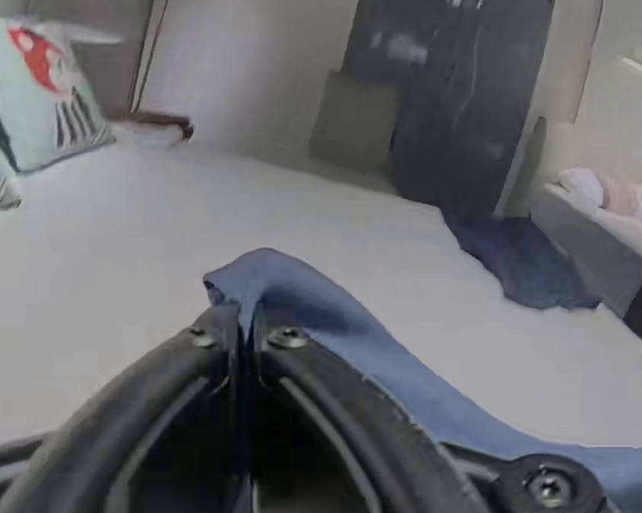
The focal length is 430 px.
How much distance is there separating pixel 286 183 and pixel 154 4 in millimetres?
2048

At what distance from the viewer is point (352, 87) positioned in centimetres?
193.9

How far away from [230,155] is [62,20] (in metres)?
1.073

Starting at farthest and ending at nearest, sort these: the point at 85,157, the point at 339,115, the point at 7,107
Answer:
the point at 339,115, the point at 85,157, the point at 7,107

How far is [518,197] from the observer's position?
309.9 cm

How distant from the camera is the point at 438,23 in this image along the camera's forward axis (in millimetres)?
2619

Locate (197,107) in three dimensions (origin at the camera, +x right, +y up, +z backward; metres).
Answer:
(-0.843, 1.007, -2.744)

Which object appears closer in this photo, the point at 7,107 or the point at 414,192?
the point at 7,107

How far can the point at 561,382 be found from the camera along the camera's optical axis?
697 mm

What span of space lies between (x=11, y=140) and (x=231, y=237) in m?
0.529

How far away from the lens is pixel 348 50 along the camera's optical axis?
2.673 m

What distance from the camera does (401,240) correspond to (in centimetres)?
111.0

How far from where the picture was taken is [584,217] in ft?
7.757

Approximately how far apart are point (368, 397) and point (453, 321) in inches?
30.15

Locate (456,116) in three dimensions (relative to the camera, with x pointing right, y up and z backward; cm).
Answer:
(100.2, 94.8, -292.5)

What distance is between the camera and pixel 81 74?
3.290ft

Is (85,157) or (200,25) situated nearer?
(85,157)

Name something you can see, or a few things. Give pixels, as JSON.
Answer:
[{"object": "cloth", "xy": [311, 308]}]
